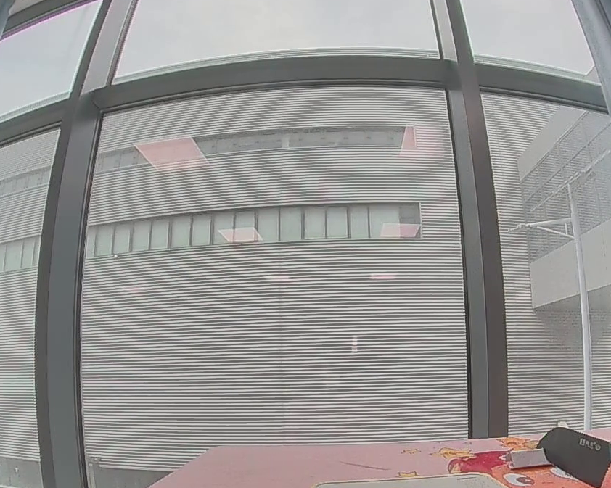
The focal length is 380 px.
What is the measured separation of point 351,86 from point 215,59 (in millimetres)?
563

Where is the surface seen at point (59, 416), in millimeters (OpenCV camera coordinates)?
(-879, 537, 1122)

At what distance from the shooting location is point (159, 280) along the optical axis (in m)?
1.30

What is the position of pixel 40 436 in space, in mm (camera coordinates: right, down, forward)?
(-938, 588, 1062)

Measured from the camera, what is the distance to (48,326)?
1183mm

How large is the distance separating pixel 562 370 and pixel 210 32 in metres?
1.89

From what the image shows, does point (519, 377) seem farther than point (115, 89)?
No

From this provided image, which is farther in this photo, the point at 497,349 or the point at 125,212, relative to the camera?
the point at 125,212

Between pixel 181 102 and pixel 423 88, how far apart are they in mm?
913

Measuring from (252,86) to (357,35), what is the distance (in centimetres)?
47.8

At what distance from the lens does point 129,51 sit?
165.1 cm

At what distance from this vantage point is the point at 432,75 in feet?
4.62

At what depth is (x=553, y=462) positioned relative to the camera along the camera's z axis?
43.4 cm

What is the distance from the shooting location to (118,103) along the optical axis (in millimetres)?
1527

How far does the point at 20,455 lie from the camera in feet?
3.72

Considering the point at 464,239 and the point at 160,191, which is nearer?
the point at 464,239

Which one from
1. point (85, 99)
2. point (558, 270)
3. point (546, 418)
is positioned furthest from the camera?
point (85, 99)

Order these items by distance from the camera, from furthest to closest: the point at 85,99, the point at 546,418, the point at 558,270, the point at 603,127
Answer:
1. the point at 85,99
2. the point at 603,127
3. the point at 558,270
4. the point at 546,418

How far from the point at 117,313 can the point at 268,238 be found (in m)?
0.60

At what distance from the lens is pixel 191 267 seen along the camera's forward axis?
51.20 inches

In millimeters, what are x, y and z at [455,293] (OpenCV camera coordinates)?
(482, 144, 1176)

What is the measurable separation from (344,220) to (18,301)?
4.175 feet

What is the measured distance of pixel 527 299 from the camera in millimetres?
1119
